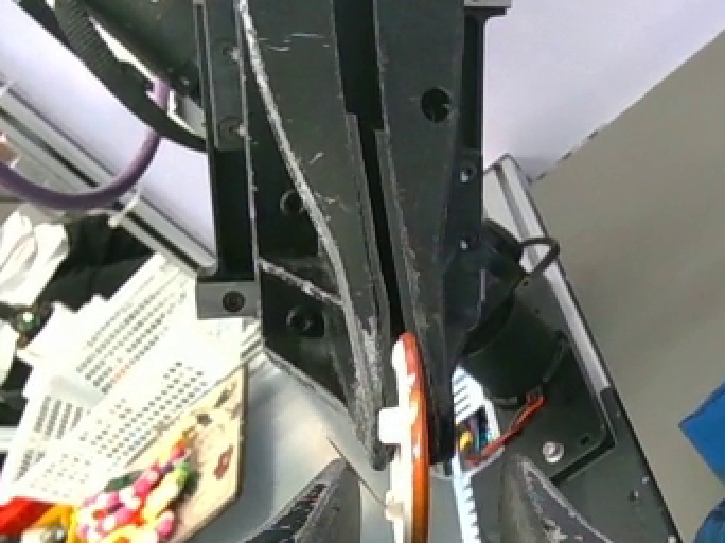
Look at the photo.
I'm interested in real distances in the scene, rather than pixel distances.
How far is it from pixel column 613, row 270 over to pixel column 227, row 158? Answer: About 421 mm.
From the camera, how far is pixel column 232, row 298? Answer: 229 mm or so.
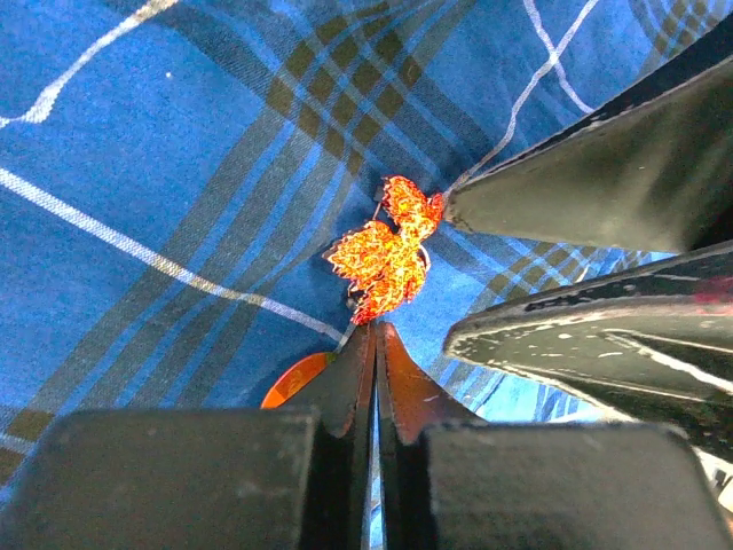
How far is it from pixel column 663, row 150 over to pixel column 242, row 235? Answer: About 108 mm.
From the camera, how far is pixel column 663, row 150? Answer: 113 mm or so.
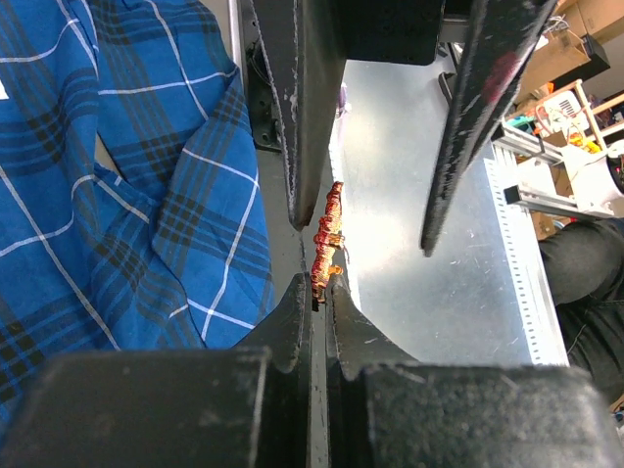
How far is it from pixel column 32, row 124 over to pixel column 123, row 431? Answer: About 320 mm.
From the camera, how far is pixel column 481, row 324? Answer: 529 mm or so.
